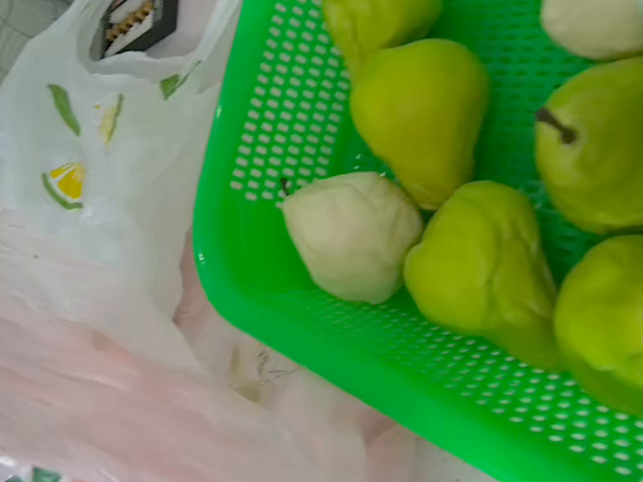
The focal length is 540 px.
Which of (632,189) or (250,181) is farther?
(250,181)

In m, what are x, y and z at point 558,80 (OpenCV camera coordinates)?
(0.124, -0.079, 0.296)

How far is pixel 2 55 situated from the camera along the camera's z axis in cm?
67.1

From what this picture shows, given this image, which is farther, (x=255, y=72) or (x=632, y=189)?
(x=255, y=72)

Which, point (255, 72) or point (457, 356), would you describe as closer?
point (457, 356)

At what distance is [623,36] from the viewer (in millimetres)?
239

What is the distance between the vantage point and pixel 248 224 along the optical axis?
34.6 cm

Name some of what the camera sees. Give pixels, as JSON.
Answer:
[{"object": "lemon-print bag", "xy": [92, 154]}]

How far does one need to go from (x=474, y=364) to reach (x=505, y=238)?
5.8 cm

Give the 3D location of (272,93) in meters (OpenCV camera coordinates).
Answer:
(-0.032, -0.088, 0.349)

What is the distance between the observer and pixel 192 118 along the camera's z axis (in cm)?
47.6

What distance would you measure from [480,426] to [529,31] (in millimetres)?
212

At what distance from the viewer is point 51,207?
1.874 feet

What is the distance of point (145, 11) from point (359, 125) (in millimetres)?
412

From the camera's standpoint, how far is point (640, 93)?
21.6 centimetres

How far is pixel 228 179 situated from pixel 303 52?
93 mm

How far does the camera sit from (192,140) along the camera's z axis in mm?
473

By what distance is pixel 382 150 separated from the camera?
300 mm
